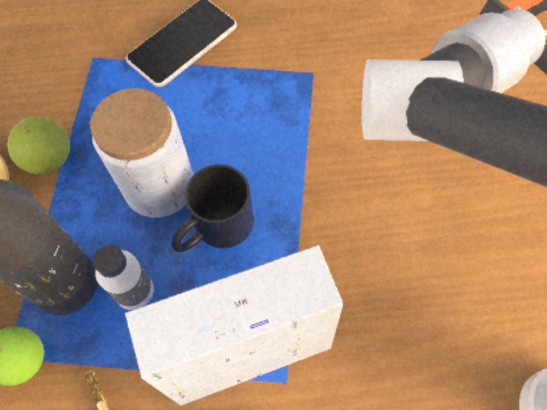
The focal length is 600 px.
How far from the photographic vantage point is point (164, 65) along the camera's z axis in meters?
0.816

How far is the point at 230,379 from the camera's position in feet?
1.984

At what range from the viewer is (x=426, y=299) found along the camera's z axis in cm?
68.0

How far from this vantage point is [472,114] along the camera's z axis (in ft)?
1.342

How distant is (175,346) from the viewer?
0.482 m

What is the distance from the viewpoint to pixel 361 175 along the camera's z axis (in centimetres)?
74.9

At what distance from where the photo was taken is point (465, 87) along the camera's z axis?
42.8 cm
